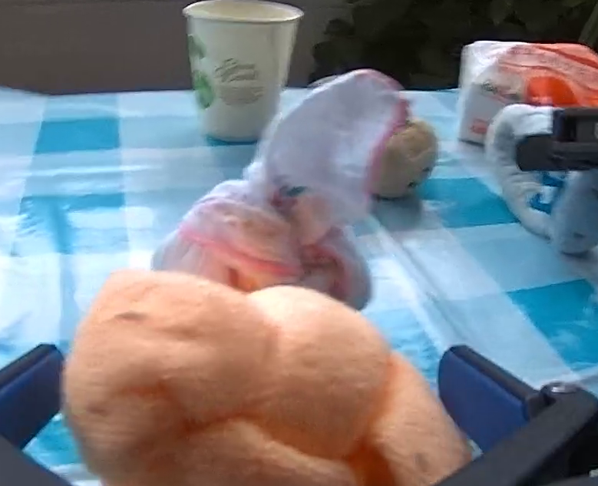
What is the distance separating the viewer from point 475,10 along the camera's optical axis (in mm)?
767

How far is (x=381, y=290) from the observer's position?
9.33 inches

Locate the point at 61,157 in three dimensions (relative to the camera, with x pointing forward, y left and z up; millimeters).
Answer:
(316, 140, 50)

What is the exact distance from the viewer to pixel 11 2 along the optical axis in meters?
0.797

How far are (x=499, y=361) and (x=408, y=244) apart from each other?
8.4 cm

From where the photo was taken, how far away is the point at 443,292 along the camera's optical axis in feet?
0.786

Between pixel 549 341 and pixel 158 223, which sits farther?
pixel 158 223

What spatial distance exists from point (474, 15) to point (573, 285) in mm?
634

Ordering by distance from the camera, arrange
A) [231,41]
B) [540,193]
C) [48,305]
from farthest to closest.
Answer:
[231,41]
[540,193]
[48,305]

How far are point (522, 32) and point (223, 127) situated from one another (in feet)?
1.863

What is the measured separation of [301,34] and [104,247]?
79.2 cm

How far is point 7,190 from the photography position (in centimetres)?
27.5

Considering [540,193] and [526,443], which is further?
[540,193]

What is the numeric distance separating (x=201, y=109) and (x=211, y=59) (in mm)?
36

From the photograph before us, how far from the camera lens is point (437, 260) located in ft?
0.860

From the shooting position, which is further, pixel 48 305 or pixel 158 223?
pixel 158 223

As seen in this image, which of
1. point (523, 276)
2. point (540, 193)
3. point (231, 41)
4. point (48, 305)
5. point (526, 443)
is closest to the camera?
point (526, 443)

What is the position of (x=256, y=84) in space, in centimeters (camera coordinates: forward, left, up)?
(34.3, 2.6, 9.7)

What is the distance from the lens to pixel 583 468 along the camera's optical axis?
0.086 meters

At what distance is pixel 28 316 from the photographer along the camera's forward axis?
0.196m

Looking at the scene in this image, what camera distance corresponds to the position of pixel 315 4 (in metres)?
0.923

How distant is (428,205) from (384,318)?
0.367 feet

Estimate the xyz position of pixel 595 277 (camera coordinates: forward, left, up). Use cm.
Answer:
(26.3, -15.0, -1.9)
